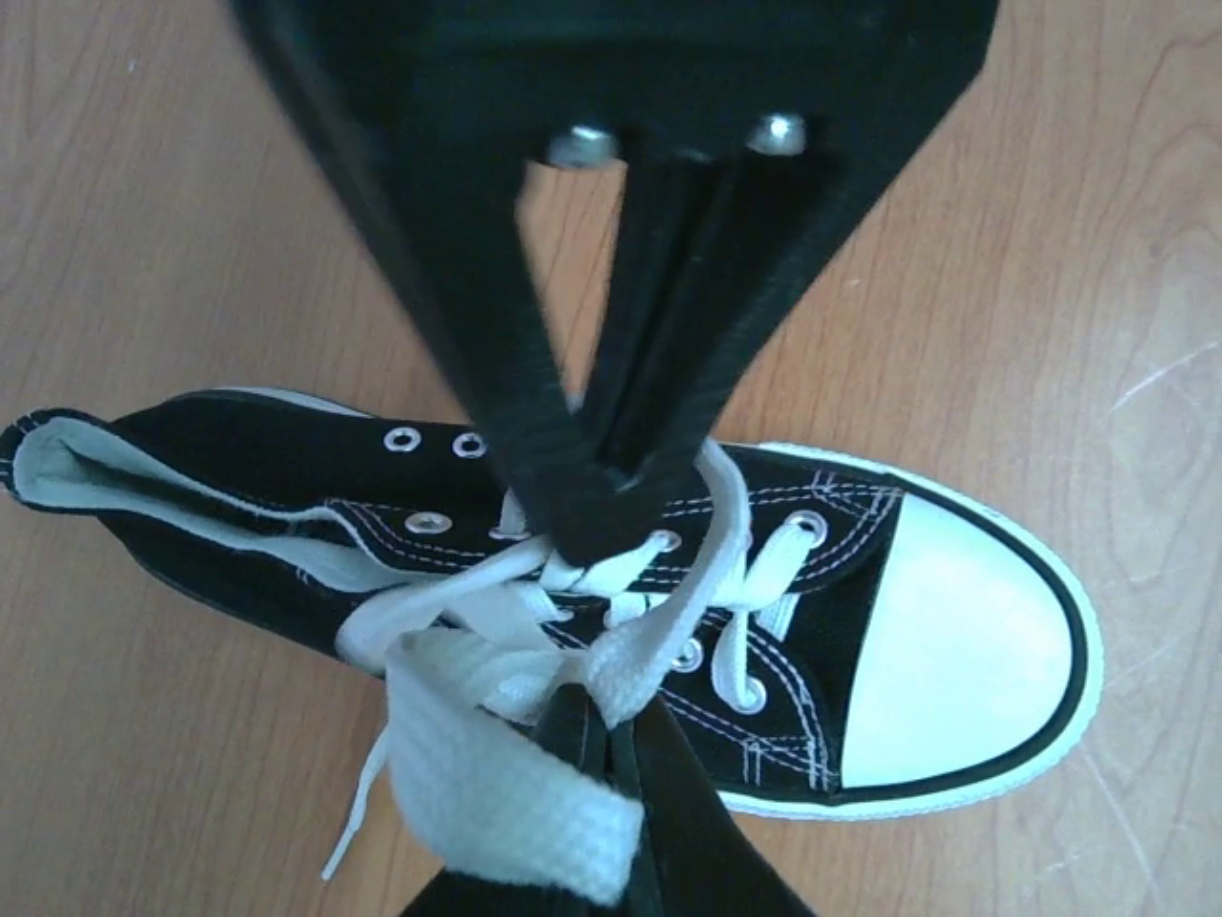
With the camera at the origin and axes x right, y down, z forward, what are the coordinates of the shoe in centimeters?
6.3, 4.3, 16.2
